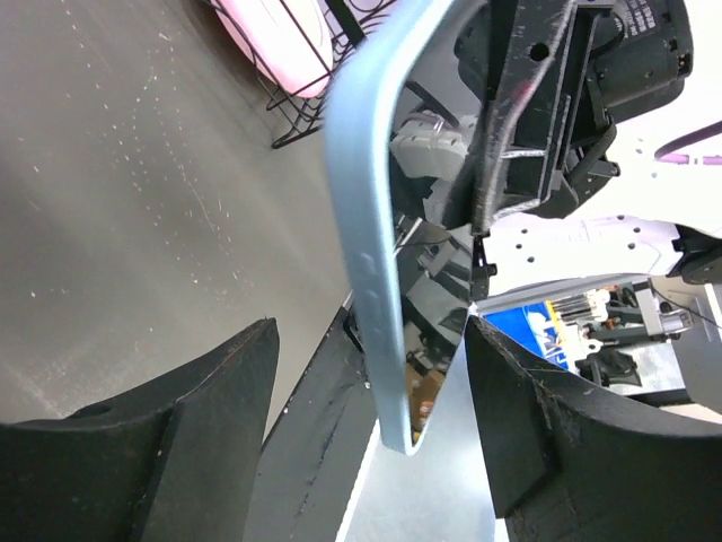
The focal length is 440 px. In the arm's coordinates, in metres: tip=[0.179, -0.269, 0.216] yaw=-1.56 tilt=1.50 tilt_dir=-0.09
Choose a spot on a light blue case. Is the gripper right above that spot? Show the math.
Light blue case: at (367, 85)
Going straight down, the gripper lands at: (369, 328)
Offset right in the picture: about -0.070 m
Offset up in the picture: about 0.009 m
Picture right, in the arm's axes = (cos(yaw), sin(yaw)) = (cos(-1.56), sin(-1.56)) = (0.011, -1.000)
Picture up, in the arm's axes = (-sin(yaw), cos(yaw)) = (1.000, 0.011)
Move = offset right * picture right + offset up * picture up = -0.070 * (0.011, -1.000) + 0.009 * (1.000, 0.011) = (0.008, 0.070) m
Goal = tip + move = (0.179, -0.269) + (0.008, 0.070) = (0.187, -0.199) m
Length of the move = sqrt(0.008^2 + 0.070^2) = 0.070 m
Lined up (within 0.02 m)? 0.070 >= 0.02, so no
